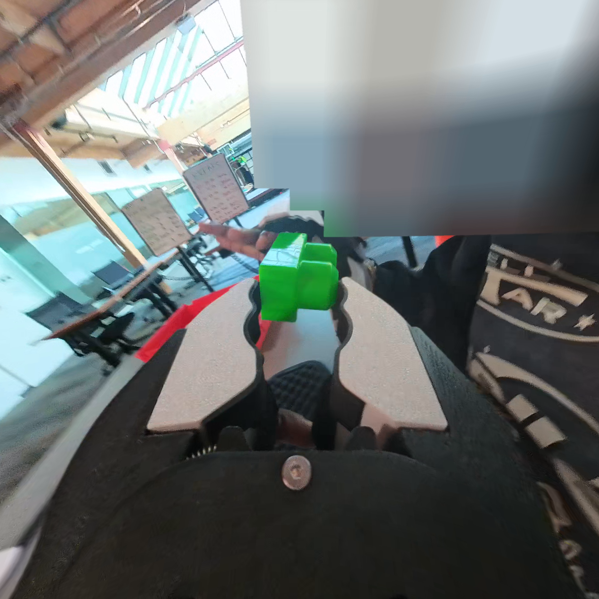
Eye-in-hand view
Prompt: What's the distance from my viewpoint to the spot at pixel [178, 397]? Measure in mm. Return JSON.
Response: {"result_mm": 68}

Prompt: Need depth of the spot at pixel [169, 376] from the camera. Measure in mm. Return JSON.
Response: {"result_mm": 74}

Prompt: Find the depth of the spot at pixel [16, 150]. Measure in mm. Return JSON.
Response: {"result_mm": 4395}

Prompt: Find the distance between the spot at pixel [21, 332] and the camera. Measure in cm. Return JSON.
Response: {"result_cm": 403.8}

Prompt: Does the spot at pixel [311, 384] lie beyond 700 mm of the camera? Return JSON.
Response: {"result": false}

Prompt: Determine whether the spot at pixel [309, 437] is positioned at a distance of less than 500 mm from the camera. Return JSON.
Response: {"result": true}

